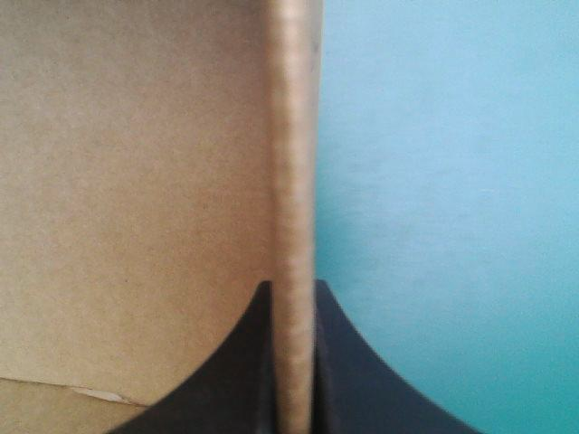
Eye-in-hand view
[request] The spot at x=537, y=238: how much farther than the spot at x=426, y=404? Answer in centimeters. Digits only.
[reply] 11.6
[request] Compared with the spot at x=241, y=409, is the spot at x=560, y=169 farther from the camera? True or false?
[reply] true
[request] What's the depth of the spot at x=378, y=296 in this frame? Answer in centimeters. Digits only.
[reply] 18.6
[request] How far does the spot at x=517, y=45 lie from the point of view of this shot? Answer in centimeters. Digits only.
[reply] 18.0
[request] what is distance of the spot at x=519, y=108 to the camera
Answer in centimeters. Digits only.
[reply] 18.1
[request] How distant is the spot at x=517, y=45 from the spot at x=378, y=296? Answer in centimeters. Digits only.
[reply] 11.5
